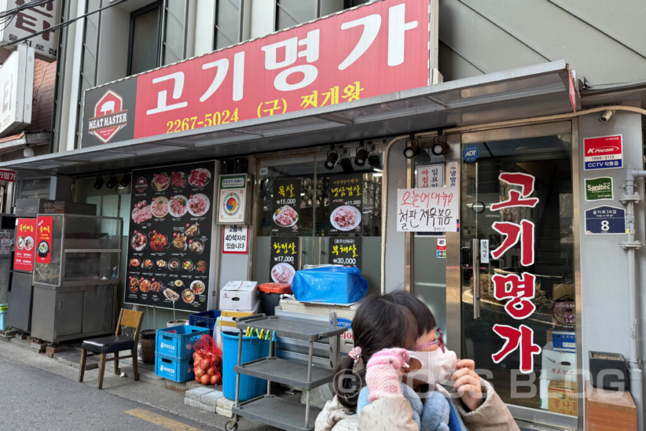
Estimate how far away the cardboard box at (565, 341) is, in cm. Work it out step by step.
Endpoints: (551, 341), (575, 341)
Actual size ≈ 26.4 cm
Size in pixels = 575 − 551 = 24 px
Focal length ≈ 430 px
Depth = focal length × actual size ÷ size in pixels = 430 × 26.4 ÷ 24 = 473.0 cm
